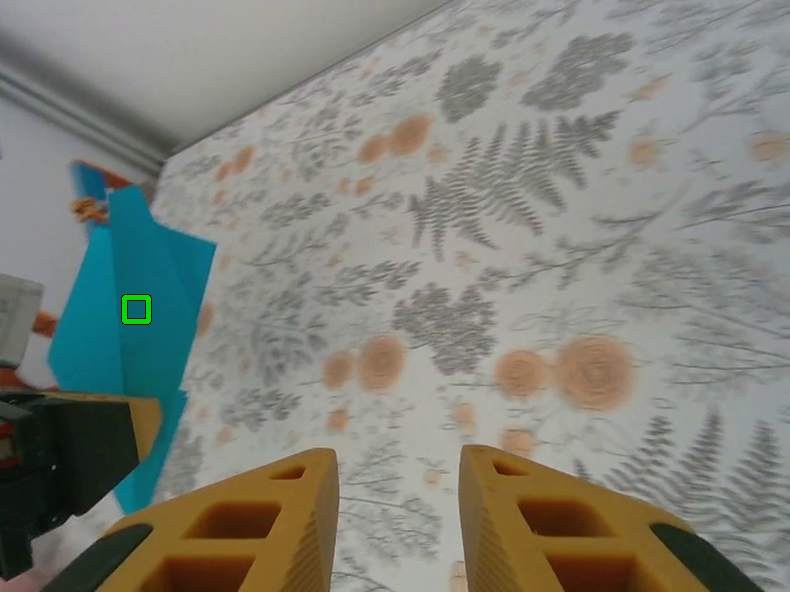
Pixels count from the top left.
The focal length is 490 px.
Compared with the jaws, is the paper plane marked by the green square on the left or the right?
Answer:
left
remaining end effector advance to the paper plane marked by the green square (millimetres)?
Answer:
191
